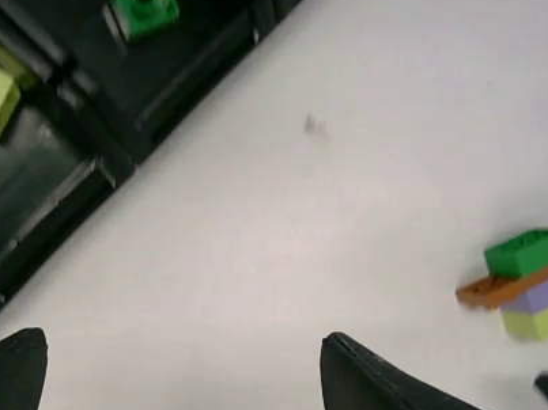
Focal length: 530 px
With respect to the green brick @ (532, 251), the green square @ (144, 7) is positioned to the left in the frame.
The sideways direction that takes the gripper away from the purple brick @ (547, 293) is left.
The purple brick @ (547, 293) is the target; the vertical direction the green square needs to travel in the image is down.
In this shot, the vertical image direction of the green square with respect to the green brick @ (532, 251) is up.
